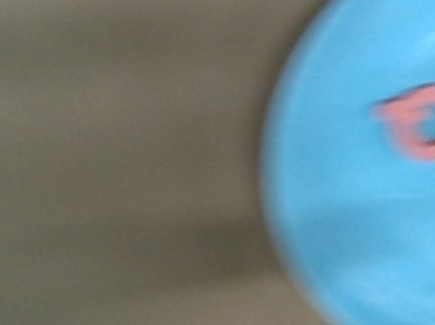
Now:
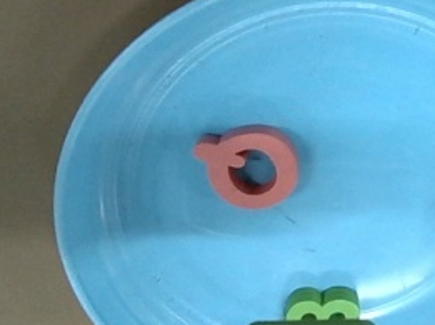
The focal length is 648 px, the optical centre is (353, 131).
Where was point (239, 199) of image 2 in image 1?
[423, 152]
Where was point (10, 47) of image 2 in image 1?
[218, 53]
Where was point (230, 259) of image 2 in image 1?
[419, 219]
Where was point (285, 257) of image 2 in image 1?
out of view
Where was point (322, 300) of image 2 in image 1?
out of view
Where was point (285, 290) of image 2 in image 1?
out of view
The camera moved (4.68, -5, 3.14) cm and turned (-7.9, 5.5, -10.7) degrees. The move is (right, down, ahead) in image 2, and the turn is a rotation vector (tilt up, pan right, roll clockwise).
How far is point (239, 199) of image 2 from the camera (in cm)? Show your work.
In image 1: (423, 152)
Lens distortion: small
Without the rotation = (423, 152) rotated by (7.9, -5.5, 10.7) degrees = (364, 70)
Parallax in y = 70 - 199 = -129 px
Pixels from centre = 70 - 131 = -61 px
Depth = (focal length * move down - pixels from centre * move ahead) / parallax = (648 * (-5) - (-61) * 3.14) / (-129) = (-3240 - (-191.54)) / (-129) = -3048.46 / (-129) = 23.6 cm
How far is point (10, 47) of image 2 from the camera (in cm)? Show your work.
In image 1: (218, 53)
Lens distortion: small
Without the rotation = (218, 53) rotated by (7.9, -5.5, 10.7) degrees = (173, -74)
Parallax in x = 173 - 10 = 163 px
Pixels from centre = 173 - 353 = -180 px
Depth = (focal length * move right - pixels from centre * move ahead) / parallax = (648 * 4.68 - (-180) * 3.14) / 163 = (3032.64 - (-565.2)) / 163 = 3597.84 / 163 = 22.1 cm
